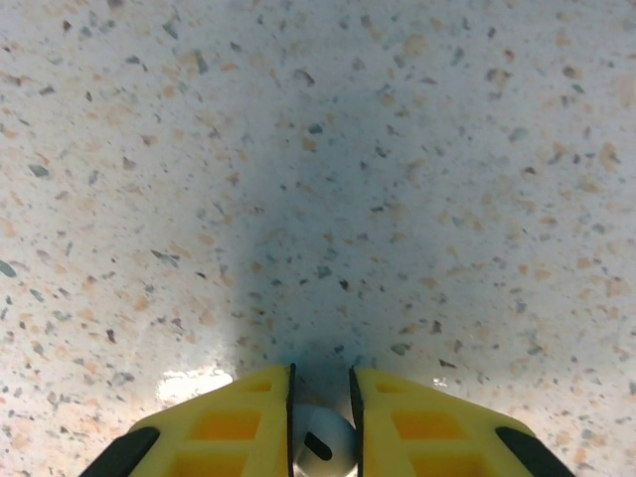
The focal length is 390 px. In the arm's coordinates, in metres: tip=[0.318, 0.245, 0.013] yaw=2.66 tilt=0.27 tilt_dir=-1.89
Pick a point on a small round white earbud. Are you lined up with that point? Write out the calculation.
Small round white earbud: at (320, 445)
Going straight down, the gripper lands at: (325, 379)
Offset right in the image ≈ -0.001 m
Offset up in the image ≈ -0.009 m
Image right, in the arm's axes = (cos(yaw), sin(yaw)) = (cos(2.66), sin(2.66)) = (-0.886, 0.463)
Image up, in the arm's axes = (-sin(yaw), cos(yaw)) = (-0.463, -0.886)
Move = offset right · image right + offset up · image up = -0.001 · (-0.886, 0.463) + (-0.009) · (-0.463, -0.886) = (0.005, 0.008) m
New position = tip + move = (0.318, 0.245) + (0.005, 0.008) = (0.323, 0.253) m
Distance to move = √(0.005² + 0.008²) = 0.009 m
Lined up (within 0.02 m)? 0.009 < 0.02, so yes
